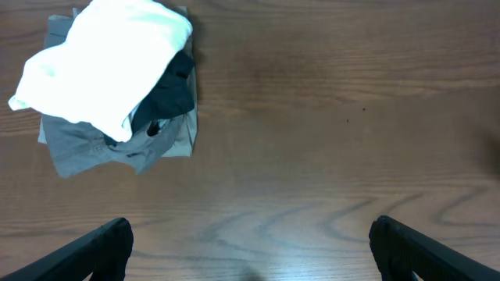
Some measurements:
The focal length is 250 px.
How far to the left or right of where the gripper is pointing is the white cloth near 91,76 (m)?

left: 0.231

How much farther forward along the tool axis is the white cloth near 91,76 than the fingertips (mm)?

294

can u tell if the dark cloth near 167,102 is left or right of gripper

left

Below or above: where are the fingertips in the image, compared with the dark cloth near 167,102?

below

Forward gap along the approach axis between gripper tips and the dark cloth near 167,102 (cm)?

31.7

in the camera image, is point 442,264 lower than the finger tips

yes

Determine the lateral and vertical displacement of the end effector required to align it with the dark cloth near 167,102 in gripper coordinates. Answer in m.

left: 0.133 / down: 0.050

